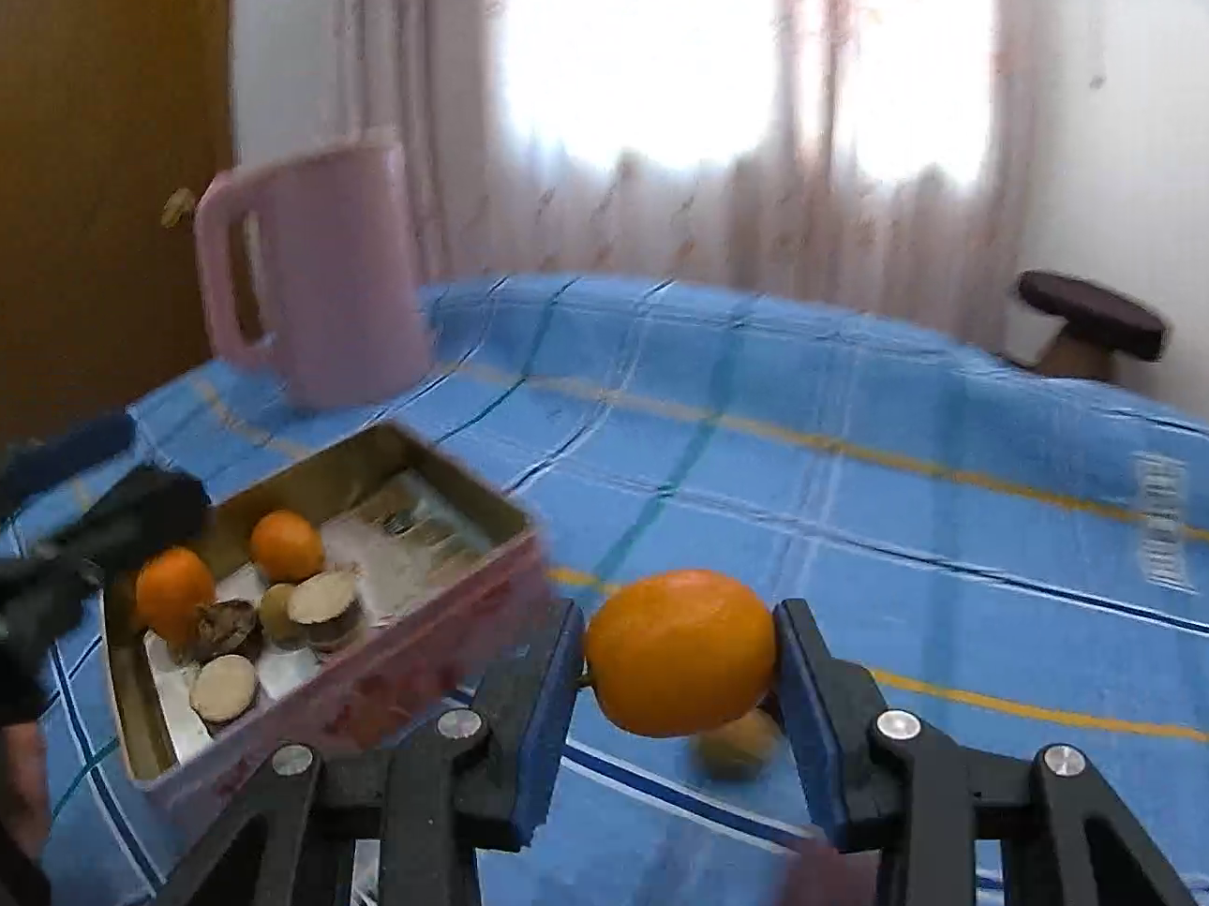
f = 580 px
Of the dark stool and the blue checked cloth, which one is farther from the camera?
The dark stool, I'd say.
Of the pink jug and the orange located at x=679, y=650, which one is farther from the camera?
The pink jug, I'd say.
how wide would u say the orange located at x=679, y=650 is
Around 3.7 centimetres across.
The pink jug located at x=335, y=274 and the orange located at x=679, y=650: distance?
About 41.9 centimetres.
